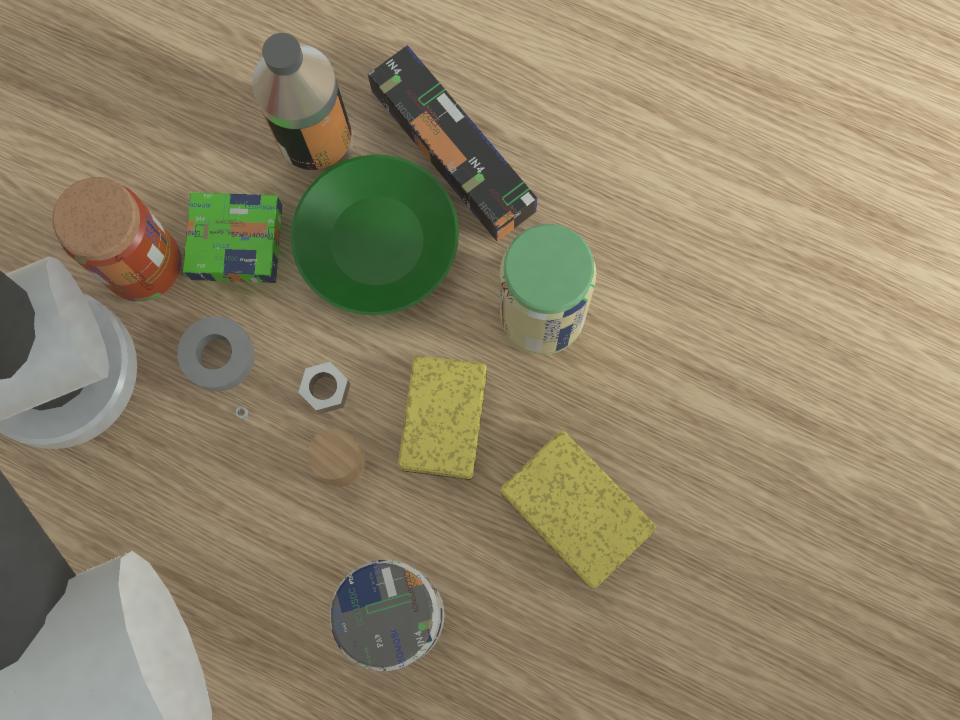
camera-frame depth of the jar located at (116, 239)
~93.2 cm.
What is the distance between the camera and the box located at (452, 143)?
~104.7 cm.
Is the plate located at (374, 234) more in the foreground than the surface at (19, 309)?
No.
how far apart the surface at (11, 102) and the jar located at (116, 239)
~27.2 cm.
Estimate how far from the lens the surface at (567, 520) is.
~97.9 cm.
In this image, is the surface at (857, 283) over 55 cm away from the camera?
Yes.
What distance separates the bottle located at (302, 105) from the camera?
~95.2 cm.
